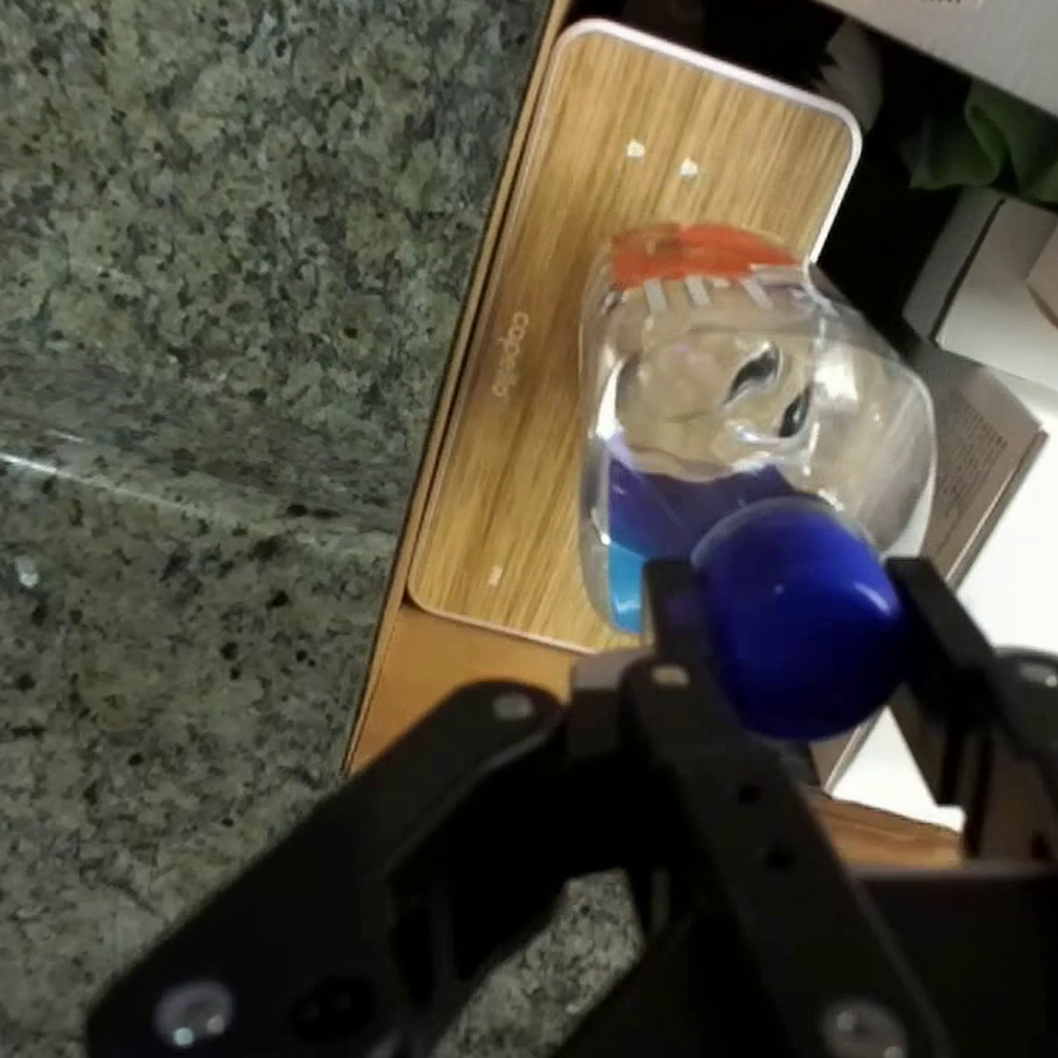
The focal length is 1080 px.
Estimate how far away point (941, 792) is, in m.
0.144
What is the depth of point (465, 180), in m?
0.481
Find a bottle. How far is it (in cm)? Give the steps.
Location: (756, 401)
Opposite edges: (587, 428), (933, 428)
Apparent size = 933 − 587 = 346 px
Real size ≈ 6.6 cm
Depth = focal length × real size / apparent size = 1080 × 6.6 / 346 = 20.6 cm
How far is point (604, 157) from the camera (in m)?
0.316
